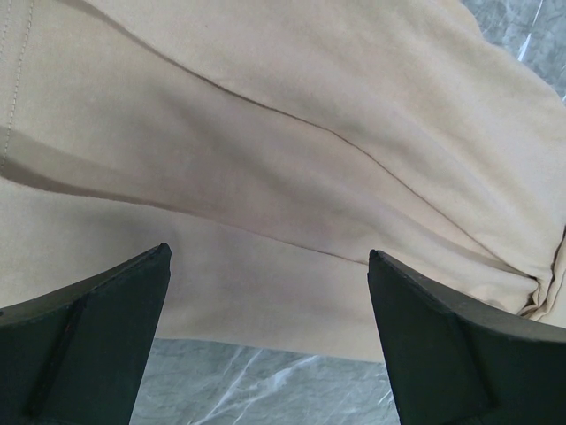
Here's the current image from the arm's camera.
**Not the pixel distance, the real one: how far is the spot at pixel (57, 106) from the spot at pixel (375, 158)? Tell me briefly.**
About 16.3 cm.

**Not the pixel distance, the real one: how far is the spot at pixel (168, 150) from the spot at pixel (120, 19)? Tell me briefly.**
About 5.7 cm.

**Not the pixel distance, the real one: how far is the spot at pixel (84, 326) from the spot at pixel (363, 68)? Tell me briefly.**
About 17.8 cm.

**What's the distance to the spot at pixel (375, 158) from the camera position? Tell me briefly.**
It's roughly 20.7 cm from the lens.

